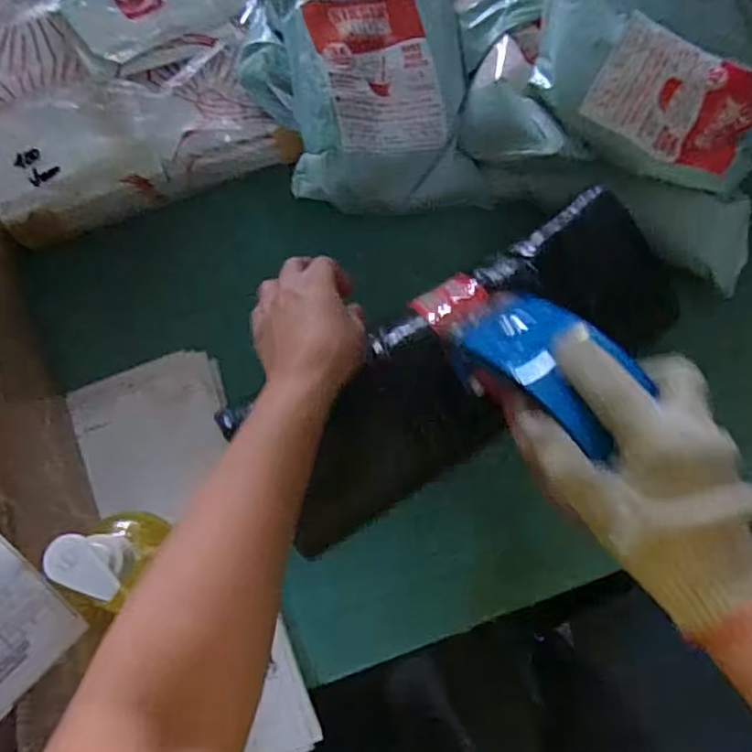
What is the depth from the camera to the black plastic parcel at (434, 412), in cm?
45.6
